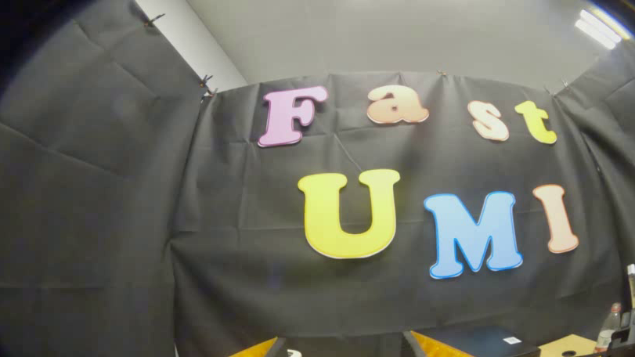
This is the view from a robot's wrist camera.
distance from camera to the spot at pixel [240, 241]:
834 mm
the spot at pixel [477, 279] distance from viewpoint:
635 mm
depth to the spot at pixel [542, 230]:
649 mm
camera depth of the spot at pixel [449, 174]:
837 mm
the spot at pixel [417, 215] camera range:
785 mm
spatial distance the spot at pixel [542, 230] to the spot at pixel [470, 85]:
879 mm
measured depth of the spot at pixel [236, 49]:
2480 mm
